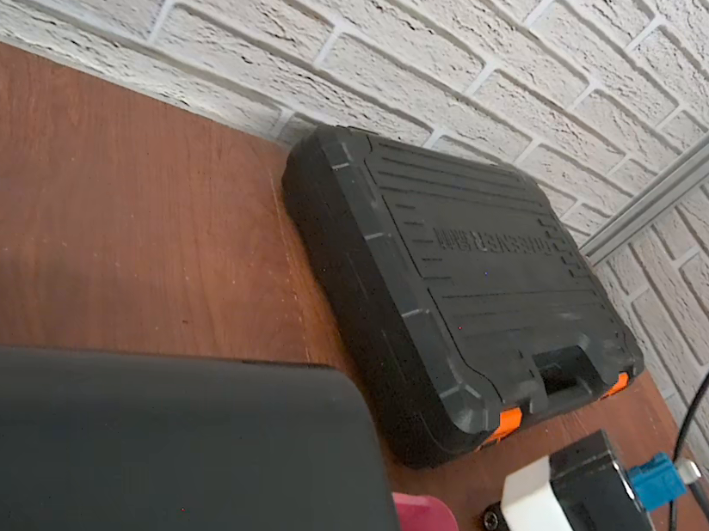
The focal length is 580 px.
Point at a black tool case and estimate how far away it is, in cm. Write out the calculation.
Position in the image: (489, 338)
Edge pixels: (406, 145), (524, 424)
Size in the image = sqrt((524 - 406)**2 + (424 - 145)**2) = 303 px
Physical size ~ 25.8 cm
Depth = focal length * physical size / size in the image = 580 * 25.8 / 303 = 49.4 cm
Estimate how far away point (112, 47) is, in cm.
47.0
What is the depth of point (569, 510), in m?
0.22
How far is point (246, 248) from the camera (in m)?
0.45
